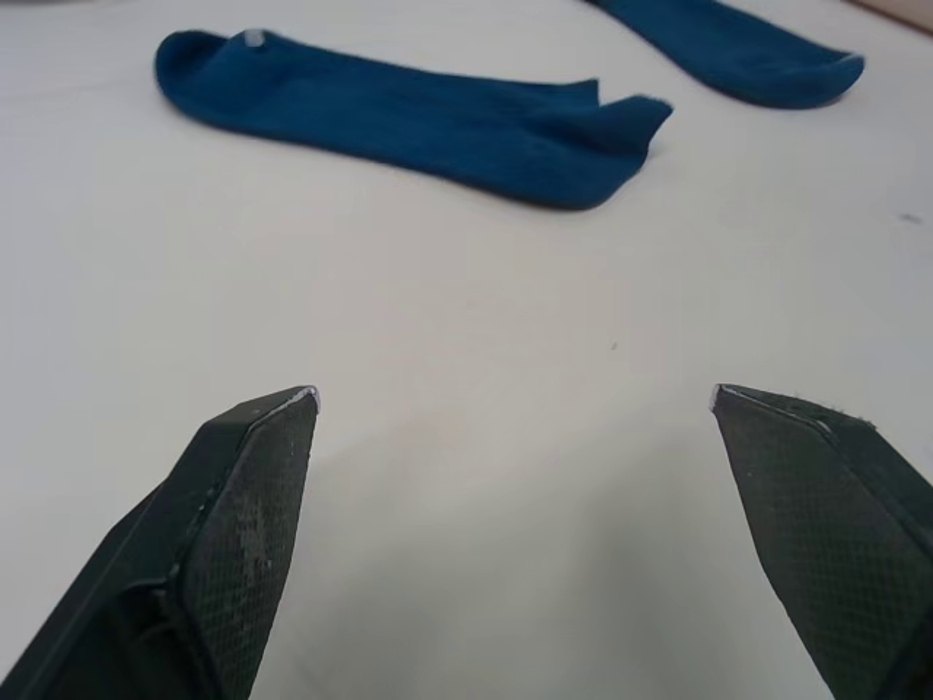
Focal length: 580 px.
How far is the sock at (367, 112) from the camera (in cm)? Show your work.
True size ≈ 20.3 cm
Endpoints: (158, 81), (645, 154)
Size in pixels = √((645 − 158)² + (154 − 81)²) = 492 px
Distance = focal length × true size ÷ size in pixels = 580 × 20.3 ÷ 492 = 23.9 cm
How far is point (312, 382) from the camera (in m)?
0.143
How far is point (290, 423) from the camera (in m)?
0.087
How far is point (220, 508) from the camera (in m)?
0.063
